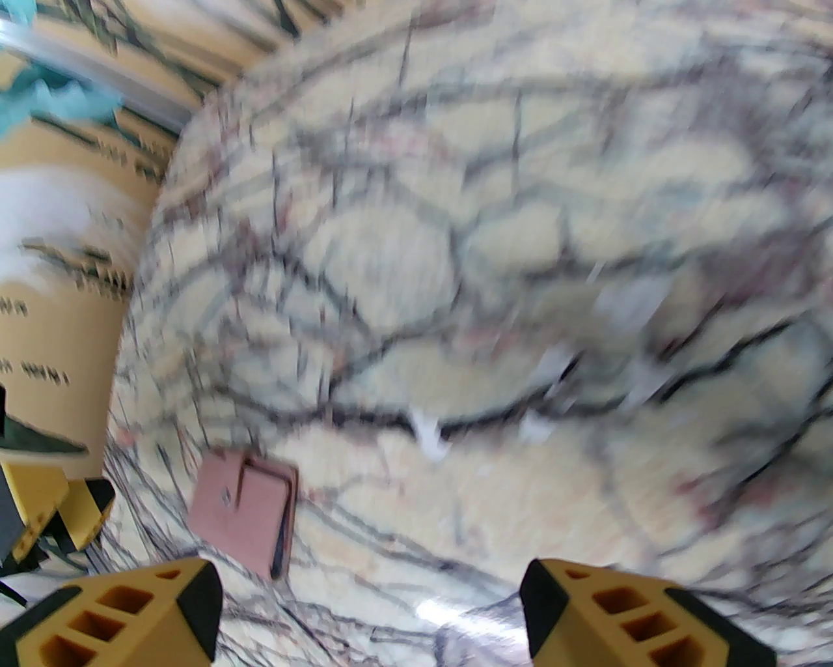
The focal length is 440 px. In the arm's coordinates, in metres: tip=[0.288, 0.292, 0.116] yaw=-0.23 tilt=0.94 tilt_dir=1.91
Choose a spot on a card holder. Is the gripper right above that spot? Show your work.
Card holder: at (244, 499)
Spot straight below the gripper: (534, 499)
Offset right in the picture ≈ -0.187 m
Offset up in the picture ≈ -0.008 m
Picture right, in the arm's axes = (cos(yaw), sin(yaw)) = (cos(-0.23), sin(-0.23)) = (0.974, -0.228)
Picture up, in the arm's axes = (-sin(yaw), cos(yaw)) = (0.228, 0.974)
Move = offset right * picture right + offset up * picture up = -0.187 * (0.974, -0.228) + (-0.008) * (0.228, 0.974) = (-0.184, 0.035) m
Goal = tip + move = (0.288, 0.292) + (-0.184, 0.035) = (0.104, 0.327) m
Distance to move = sqrt((-0.184)^2 + 0.035^2) = 0.187 m
Lined up (within 0.02 m)? 0.187 >= 0.02, so no
